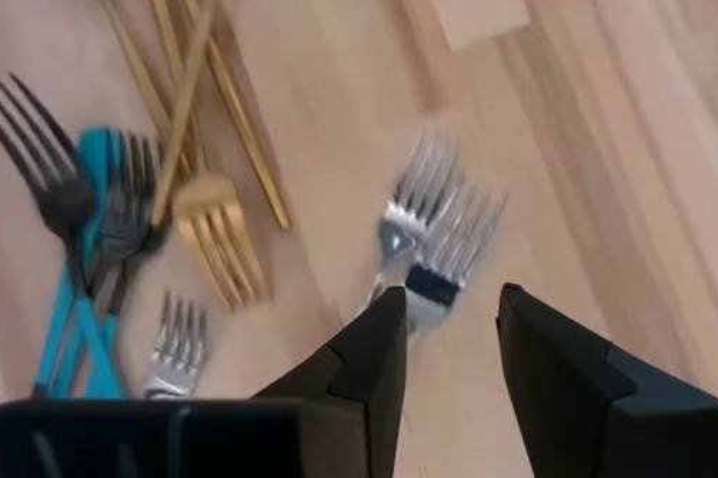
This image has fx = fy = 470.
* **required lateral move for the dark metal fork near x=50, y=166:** left
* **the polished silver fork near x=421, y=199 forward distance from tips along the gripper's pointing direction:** 4 in
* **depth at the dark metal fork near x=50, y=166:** 8 in
